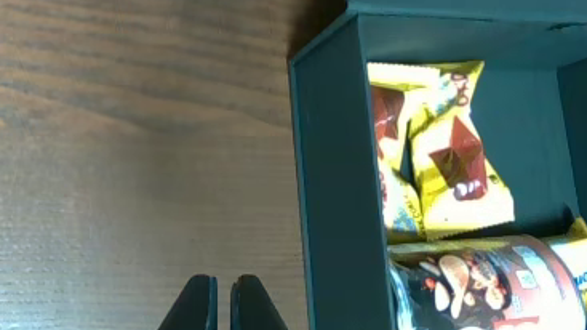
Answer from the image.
The spot at (515,322) lies at roughly 261 mm from the camera.
Seen from the camera, the spot at (528,136) lies at a depth of 367 mm.
The additional distance from the camera to the spot at (477,239), beyond the spot at (384,311), is 89 mm.
